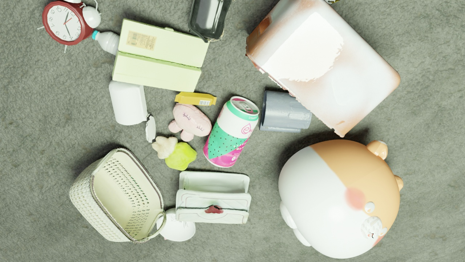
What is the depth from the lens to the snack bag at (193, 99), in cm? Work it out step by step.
Opposite edges: (175, 97), (216, 100)
True span parallel to the image plane ≈ 9.7 cm
Apparent span = √((216 - 175)² + (100 - 97)²) = 41 px
Focal length ≈ 330 px
Depth = focal length × true span / apparent span = 330 × 9.7 / 41 = 78.1 cm
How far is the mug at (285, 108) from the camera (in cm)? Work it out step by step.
Opposite edges: (261, 113), (311, 113)
True span parallel to the image plane ≈ 11.8 cm
Apparent span = 311 - 261 = 50 px
Depth = focal length × true span / apparent span = 330 × 11.8 / 50 = 77.9 cm
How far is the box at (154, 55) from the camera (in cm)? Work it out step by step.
Opposite edges: (118, 46), (203, 63)
True span parallel to the image plane ≈ 18.7 cm
Apparent span = √((203 - 118)² + (63 - 46)²) = 87 px
Depth = focal length × true span / apparent span = 330 × 18.7 / 87 = 70.9 cm
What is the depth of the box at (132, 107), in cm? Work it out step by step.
Opposite edges: (129, 83), (149, 142)
True span parallel to the image plane ≈ 15.0 cm
Apparent span = √((149 - 129)² + (142 - 83)²) = 62 px
Depth = focal length × true span / apparent span = 330 × 15.0 / 62 = 79.8 cm
